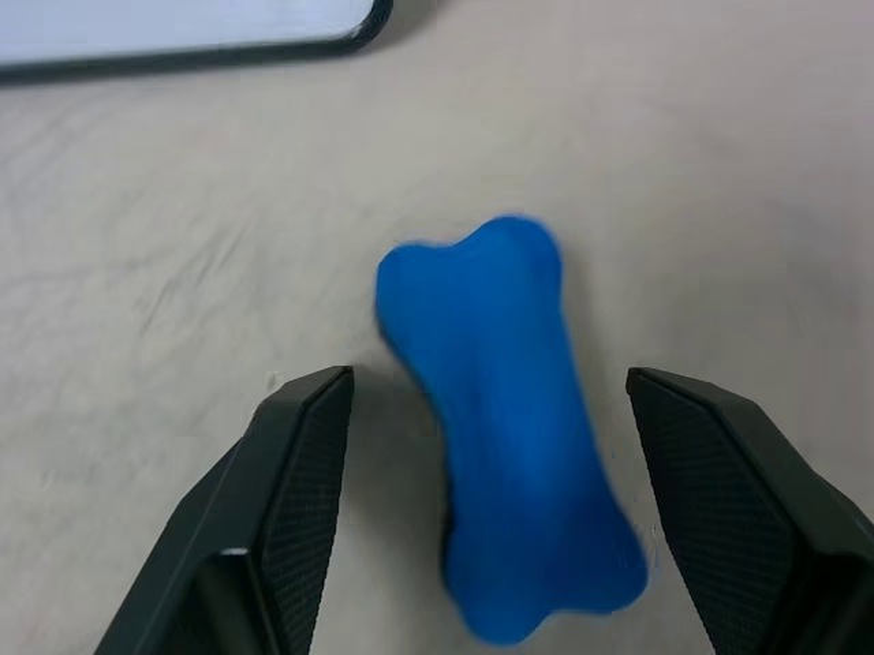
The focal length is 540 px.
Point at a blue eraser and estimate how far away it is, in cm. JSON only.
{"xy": [541, 542], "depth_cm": 9.1}
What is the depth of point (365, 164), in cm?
12.3
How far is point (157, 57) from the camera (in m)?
0.118
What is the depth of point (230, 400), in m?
0.107
